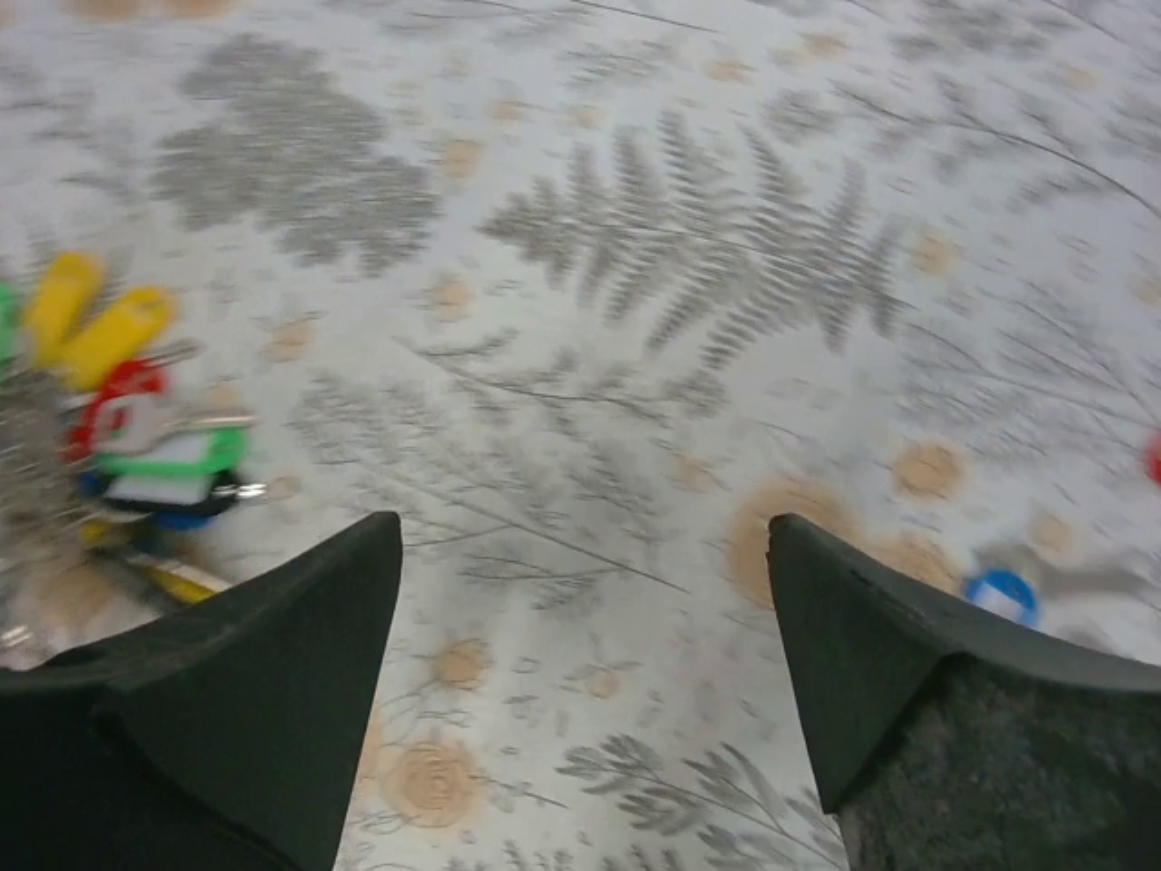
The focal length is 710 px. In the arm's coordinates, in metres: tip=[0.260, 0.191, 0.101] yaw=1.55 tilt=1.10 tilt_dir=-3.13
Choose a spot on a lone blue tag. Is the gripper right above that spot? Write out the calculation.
Lone blue tag: at (1000, 588)
Going straight down, the gripper lands at: (603, 560)
Offset right in the picture ≈ 0.130 m
Offset up in the picture ≈ -0.010 m
Picture right, in the arm's axes = (cos(yaw), sin(yaw)) = (cos(1.55), sin(1.55)) = (0.021, 1.000)
Picture up, in the arm's axes = (-sin(yaw), cos(yaw)) = (-1.000, 0.021)
Move = offset right * picture right + offset up * picture up = 0.130 * (0.021, 1.000) + (-0.010) * (-1.000, 0.021) = (0.013, 0.130) m
Goal = tip + move = (0.260, 0.191) + (0.013, 0.130) = (0.273, 0.321) m
Distance to move = sqrt(0.013^2 + 0.130^2) = 0.131 m
Lined up (within 0.02 m)? 0.131 >= 0.02, so no
